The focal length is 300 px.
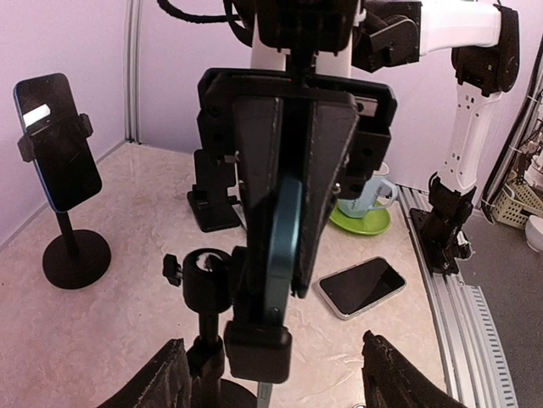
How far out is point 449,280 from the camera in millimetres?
474

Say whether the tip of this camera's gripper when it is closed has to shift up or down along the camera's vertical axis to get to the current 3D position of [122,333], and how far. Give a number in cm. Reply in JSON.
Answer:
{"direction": "down", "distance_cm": 10.6}

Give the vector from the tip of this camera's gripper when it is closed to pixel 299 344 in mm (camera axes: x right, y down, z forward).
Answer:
(32, 124, 252)

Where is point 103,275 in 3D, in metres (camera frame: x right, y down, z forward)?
(-0.242, 0.102, 0.375)

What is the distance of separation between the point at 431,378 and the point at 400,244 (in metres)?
0.281

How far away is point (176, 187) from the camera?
1.907ft

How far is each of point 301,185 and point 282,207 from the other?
0.72 inches

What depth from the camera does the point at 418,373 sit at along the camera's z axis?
0.065 m

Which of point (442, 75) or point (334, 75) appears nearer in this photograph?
point (334, 75)

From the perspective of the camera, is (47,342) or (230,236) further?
(230,236)

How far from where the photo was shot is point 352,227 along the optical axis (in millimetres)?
551

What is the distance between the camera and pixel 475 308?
419 mm

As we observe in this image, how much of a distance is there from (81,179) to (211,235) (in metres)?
0.246

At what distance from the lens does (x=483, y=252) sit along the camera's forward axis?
1.819ft

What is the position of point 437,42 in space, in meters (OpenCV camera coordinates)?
(0.157, -0.154, 0.226)

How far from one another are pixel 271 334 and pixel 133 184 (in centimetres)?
55.6

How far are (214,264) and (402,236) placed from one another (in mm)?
519

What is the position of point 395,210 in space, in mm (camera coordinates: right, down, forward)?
(283, 13, 648)

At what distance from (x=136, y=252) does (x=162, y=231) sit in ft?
0.205

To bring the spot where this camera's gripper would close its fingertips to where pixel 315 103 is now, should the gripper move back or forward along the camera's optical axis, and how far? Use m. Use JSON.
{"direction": "forward", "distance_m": 0.028}

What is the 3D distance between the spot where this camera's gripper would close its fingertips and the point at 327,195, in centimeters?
6.0

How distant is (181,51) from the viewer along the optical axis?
2.108ft

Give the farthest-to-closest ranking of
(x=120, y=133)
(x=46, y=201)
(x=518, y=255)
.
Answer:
(x=120, y=133) → (x=518, y=255) → (x=46, y=201)

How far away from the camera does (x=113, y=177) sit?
1.887 ft

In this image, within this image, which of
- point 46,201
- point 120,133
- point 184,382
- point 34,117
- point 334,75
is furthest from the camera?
point 120,133

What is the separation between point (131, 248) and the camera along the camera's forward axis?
16.88 inches
